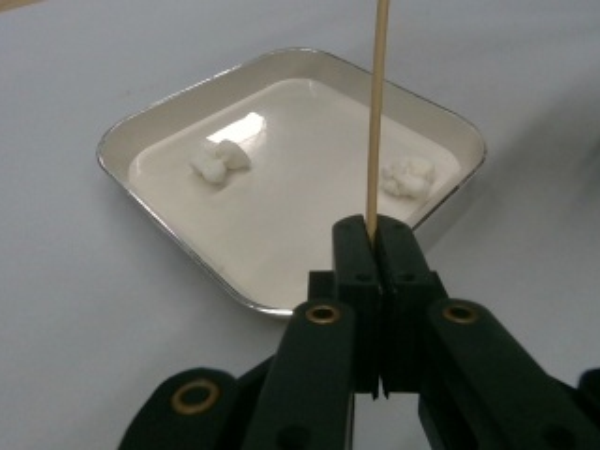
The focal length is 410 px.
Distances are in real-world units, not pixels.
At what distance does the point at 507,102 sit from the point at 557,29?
13.2cm

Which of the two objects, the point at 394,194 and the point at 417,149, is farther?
the point at 417,149

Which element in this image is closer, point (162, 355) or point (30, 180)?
point (162, 355)

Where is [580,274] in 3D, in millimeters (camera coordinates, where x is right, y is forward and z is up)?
(121, 167, -21)

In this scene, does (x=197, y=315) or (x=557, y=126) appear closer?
(x=197, y=315)

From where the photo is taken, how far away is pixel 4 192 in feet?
0.681

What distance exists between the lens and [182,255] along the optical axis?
0.179m

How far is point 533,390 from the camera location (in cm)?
5.1

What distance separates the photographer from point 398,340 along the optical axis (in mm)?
75

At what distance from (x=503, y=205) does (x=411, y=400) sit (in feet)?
0.364

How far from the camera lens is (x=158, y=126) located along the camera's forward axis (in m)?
0.223

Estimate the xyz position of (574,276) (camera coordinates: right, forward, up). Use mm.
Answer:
(118, 166, -22)

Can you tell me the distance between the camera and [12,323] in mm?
161

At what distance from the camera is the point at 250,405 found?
0.204 feet

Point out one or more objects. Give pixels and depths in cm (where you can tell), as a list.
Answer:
- thin wooden skewer (377,113)
- shallow white square tray (143,132): 21.9 cm

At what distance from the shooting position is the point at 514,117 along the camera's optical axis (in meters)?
0.242

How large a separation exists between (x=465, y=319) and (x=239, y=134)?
188 mm
